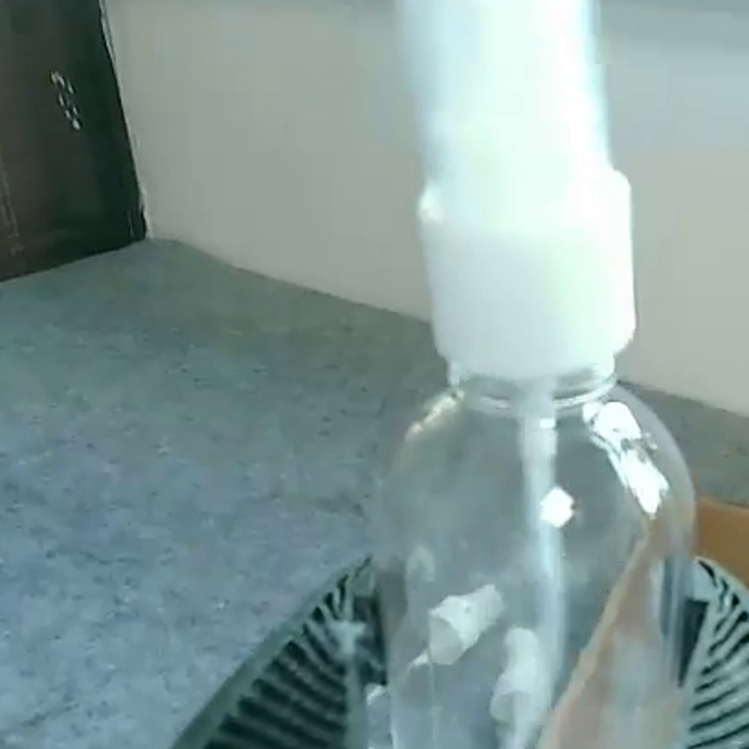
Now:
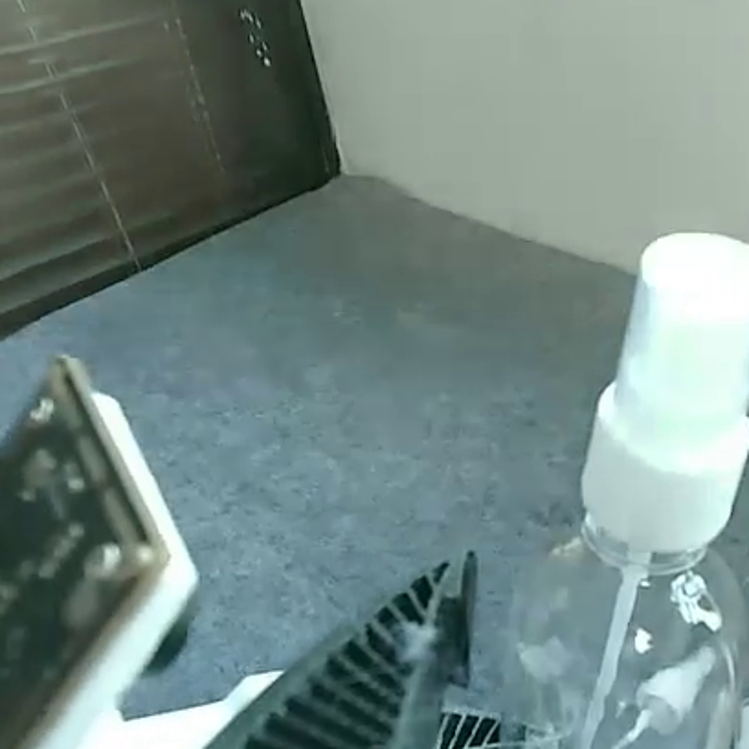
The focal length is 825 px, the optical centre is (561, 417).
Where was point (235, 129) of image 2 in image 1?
[34, 182]
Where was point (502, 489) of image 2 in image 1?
[292, 484]
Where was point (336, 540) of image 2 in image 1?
[107, 530]
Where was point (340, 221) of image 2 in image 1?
[139, 275]
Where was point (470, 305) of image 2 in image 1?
[271, 343]
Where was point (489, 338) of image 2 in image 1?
[288, 368]
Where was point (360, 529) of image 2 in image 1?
[135, 521]
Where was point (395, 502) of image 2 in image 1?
[176, 497]
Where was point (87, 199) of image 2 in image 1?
out of view
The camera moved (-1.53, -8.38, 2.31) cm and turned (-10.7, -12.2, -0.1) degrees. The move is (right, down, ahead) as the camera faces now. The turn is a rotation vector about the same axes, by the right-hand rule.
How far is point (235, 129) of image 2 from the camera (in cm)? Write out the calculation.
Same point in image 1: (34, 182)
Lens distortion: small
Corrected for the turn = (34, 182) rotated by (10.7, 12.2, 0.1) degrees = (229, 39)
Disparity in y = 39 − 129 = -90 px
Pixels from centre = 39 − 417 = -378 px
Depth = (focal length × move down − pixels from centre × move ahead) / disparity = (825 × (-8.38) − (-378) × 2.31) / (-90) = (-6913.5 − (-873.18)) / (-90) = -6040.32 / (-90) = 67.1 cm
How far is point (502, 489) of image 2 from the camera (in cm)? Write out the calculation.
Same point in image 1: (292, 484)
Lens distortion: small
Corrected for the turn = (292, 484) rotated by (10.7, 12.2, 0.1) degrees = (476, 329)
Disparity in y = 329 − 489 = -160 px
Pixels from centre = 329 − 417 = -88 px
Depth = (focal length × move down − pixels from centre × move ahead) / disparity = (825 × (-8.38) − (-88) × 2.31) / (-160) = (-6913.5 − (-203.28)) / (-160) = -6710.22 / (-160) = 41.9 cm
